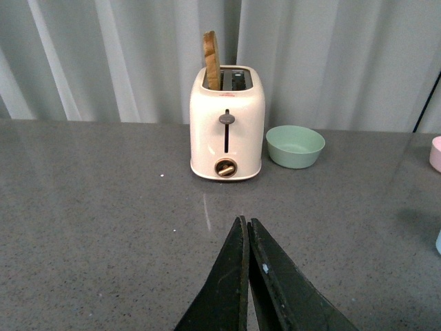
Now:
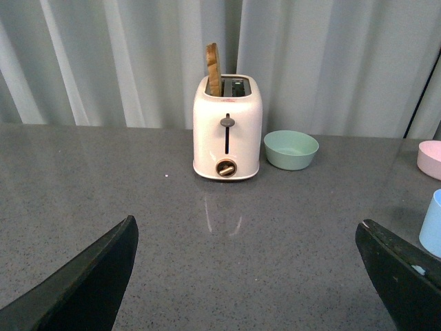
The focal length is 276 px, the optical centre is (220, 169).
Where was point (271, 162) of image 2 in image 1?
[274, 160]
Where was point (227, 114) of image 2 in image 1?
[227, 109]
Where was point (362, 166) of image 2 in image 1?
[370, 164]
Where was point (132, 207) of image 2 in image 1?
[125, 211]
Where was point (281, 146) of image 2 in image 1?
[284, 142]
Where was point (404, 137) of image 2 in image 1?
[414, 131]
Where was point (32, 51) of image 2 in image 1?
[17, 41]
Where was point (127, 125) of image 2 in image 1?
[121, 120]
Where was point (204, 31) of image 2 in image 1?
[202, 18]
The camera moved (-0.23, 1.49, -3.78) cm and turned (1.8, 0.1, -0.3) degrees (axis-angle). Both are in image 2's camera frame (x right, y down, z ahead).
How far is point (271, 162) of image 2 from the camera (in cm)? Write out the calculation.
Same point in image 1: (274, 160)
Lens distortion: small
Corrected for the turn = (274, 160) rotated by (-1.8, -0.1, 0.3) degrees = (273, 169)
Disparity in y = 169 - 162 = 7 px, too small to triangulate
Estimated depth ≈ 60.8 cm
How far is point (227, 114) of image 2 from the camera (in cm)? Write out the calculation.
Same point in image 1: (227, 109)
Lens distortion: small
Corrected for the turn = (227, 109) rotated by (-1.8, -0.1, 0.3) degrees = (227, 118)
Disparity in y = 118 - 114 = 4 px, too small to triangulate
Estimated depth ≈ 46.0 cm
